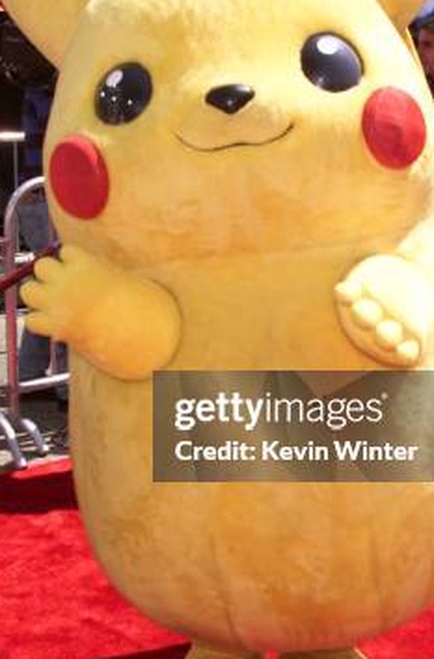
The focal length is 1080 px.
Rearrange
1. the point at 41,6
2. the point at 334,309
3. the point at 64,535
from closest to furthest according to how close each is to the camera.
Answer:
the point at 334,309 < the point at 41,6 < the point at 64,535

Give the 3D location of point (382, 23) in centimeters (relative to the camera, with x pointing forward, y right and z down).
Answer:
(202, 32, -59)

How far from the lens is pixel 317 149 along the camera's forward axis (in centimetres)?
185

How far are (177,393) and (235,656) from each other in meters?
0.75

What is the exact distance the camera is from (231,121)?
1806 mm

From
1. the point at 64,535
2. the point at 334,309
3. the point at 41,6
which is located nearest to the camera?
the point at 334,309

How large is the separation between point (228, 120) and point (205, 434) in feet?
1.89

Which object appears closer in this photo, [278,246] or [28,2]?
[278,246]

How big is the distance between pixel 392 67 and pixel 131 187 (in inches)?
21.1

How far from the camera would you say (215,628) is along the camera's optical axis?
2.10 metres

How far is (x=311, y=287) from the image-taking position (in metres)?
1.90

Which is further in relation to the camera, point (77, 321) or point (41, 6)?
point (41, 6)

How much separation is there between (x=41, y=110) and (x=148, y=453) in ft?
9.70

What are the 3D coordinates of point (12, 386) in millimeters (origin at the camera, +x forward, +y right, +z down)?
(4613, -866, 237)

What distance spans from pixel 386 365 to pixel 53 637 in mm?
1523

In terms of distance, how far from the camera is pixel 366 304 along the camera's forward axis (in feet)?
5.99

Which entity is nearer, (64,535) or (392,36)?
(392,36)

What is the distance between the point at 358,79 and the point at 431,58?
2.95m

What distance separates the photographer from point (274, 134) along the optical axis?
182cm

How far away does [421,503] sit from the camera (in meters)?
2.00

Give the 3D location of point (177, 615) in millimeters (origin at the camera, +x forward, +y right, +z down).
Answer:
(2118, -74, 545)

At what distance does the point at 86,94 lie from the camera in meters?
1.99

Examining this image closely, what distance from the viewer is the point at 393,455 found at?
197cm
